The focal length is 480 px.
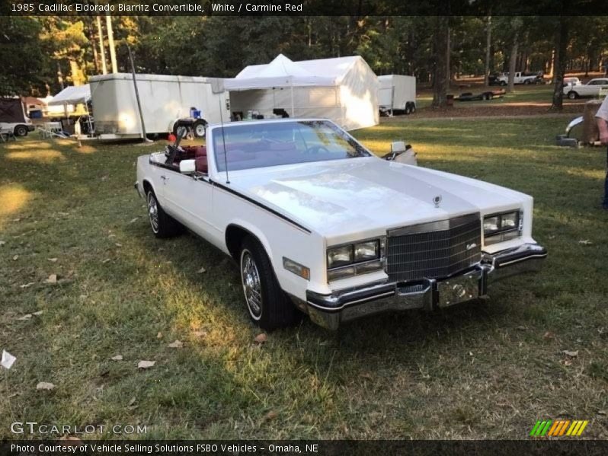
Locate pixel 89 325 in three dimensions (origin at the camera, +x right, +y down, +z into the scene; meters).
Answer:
(-1.73, 0.79, 3.88)

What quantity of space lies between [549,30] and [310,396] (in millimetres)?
26339

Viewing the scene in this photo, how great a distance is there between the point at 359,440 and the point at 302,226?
1226 millimetres

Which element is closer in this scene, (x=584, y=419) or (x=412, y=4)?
(x=584, y=419)

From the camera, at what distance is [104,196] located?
9.37m

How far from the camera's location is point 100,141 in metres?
21.1

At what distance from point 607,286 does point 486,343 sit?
4.91ft

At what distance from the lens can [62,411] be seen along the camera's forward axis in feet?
9.26

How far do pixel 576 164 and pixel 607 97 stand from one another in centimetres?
451

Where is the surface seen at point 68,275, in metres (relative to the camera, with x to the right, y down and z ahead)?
(-2.48, 0.51, 5.07)

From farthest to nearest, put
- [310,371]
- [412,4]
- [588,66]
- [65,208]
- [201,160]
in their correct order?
[588,66]
[412,4]
[65,208]
[201,160]
[310,371]

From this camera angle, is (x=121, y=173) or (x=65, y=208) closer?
(x=65, y=208)

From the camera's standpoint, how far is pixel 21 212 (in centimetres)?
821

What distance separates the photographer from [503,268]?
3313 millimetres

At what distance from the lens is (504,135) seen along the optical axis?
607 inches

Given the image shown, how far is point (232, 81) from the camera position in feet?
64.2

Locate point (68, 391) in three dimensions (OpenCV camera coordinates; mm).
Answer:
(-1474, 1024, 3013)

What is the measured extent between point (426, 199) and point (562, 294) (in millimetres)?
1629

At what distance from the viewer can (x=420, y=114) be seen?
28057 mm

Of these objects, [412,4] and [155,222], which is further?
[412,4]

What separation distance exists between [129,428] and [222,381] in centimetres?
59

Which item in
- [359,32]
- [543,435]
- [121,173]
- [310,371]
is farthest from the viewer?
[359,32]

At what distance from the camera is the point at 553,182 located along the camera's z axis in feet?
26.2
